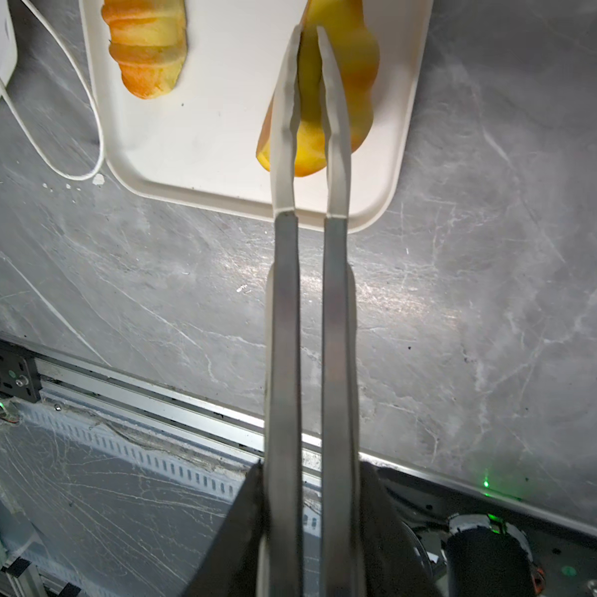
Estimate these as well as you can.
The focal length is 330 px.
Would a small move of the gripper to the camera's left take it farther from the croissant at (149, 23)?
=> no
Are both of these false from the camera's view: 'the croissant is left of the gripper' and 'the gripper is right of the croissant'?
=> no
